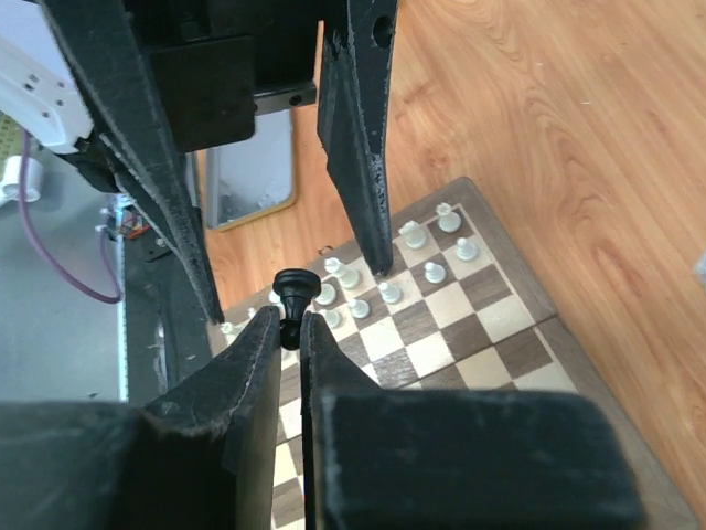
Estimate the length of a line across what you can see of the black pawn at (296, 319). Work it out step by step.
True span: about 2.6 cm
Opposite edges: (296, 268), (296, 349)
Span in the image = 349 - 268 = 81 px
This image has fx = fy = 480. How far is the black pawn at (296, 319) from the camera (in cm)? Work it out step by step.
Depth = focal length * true span / span in the image = 480 * 2.6 / 81 = 15.4 cm
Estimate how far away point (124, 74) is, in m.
0.13
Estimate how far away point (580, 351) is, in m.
0.33
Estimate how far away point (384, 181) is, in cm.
16.2
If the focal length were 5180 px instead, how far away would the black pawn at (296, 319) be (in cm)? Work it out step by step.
Depth = focal length * true span / span in the image = 5180 * 2.6 / 81 = 166.3 cm
